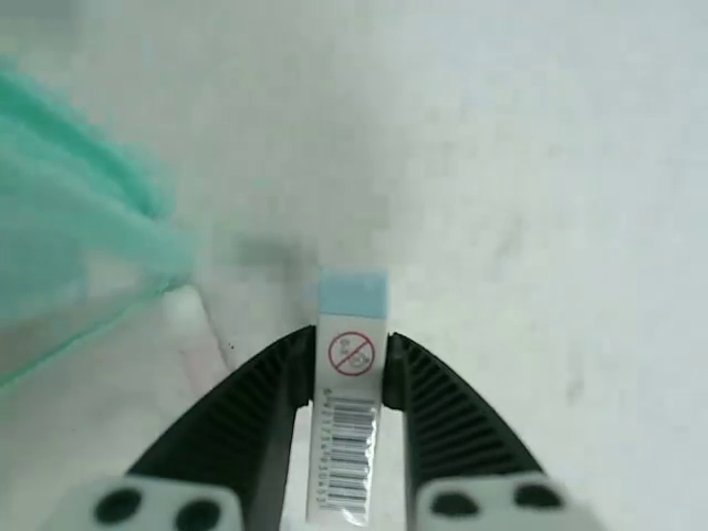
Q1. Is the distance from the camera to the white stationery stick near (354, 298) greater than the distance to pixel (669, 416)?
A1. No

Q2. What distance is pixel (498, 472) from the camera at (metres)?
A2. 0.083

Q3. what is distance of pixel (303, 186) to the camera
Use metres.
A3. 0.158

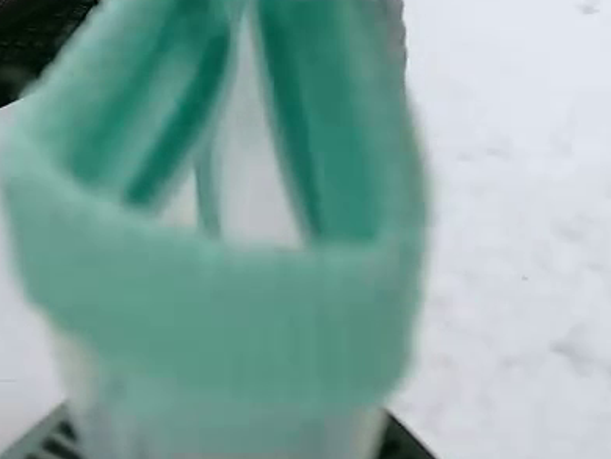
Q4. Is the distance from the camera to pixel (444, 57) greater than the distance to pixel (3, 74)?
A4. No

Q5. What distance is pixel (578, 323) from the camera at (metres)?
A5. 0.290

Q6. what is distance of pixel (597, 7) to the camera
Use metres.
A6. 0.456

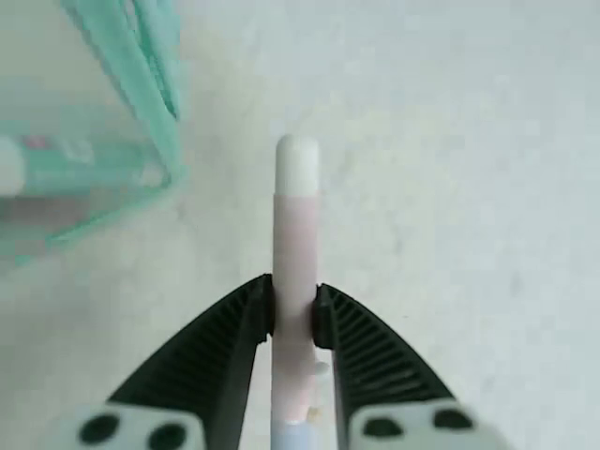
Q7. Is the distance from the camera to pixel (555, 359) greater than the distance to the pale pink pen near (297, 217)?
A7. Yes

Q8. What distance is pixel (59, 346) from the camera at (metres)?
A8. 0.203

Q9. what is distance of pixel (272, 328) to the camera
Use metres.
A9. 0.132

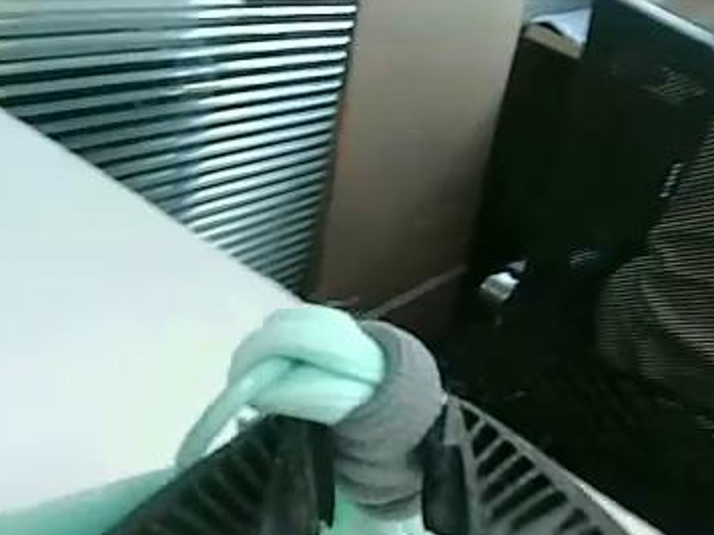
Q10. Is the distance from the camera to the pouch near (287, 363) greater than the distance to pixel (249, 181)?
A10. No

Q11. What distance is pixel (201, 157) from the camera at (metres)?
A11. 1.098

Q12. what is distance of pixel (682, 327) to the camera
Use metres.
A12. 0.926

